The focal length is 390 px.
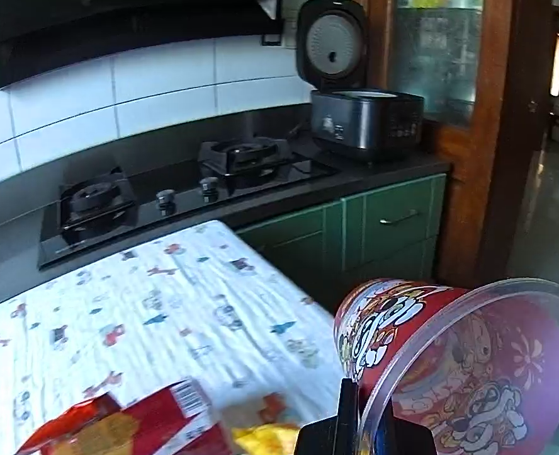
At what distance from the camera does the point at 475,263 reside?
3.695 ft

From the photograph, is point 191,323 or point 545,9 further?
point 545,9

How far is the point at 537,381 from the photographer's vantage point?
0.112 m

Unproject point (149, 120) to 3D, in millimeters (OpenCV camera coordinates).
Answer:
(-412, -337, 1135)

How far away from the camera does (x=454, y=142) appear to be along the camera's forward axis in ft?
3.538

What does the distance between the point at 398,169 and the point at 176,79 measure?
725 millimetres

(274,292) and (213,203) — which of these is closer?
(274,292)

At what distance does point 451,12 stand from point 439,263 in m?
0.849

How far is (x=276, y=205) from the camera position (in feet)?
2.783

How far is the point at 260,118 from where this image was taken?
1304 mm

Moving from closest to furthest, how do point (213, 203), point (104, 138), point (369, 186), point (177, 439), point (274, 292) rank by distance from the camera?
point (177, 439) → point (274, 292) → point (213, 203) → point (369, 186) → point (104, 138)

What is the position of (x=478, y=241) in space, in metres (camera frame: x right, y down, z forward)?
(0.610, 0.031, 1.092)

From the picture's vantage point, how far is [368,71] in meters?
1.329

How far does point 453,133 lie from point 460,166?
0.343 ft

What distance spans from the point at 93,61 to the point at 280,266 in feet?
2.671

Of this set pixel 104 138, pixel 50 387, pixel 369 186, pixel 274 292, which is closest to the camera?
pixel 50 387

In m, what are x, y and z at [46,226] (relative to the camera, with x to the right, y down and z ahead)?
(-0.589, -0.028, 0.851)

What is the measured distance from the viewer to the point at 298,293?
48.6cm

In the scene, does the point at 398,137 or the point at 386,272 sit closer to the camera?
the point at 398,137

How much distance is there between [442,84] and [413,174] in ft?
1.220

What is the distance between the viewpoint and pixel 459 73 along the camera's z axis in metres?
1.047

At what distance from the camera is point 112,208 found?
0.853 meters

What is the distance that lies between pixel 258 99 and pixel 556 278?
1.775 meters
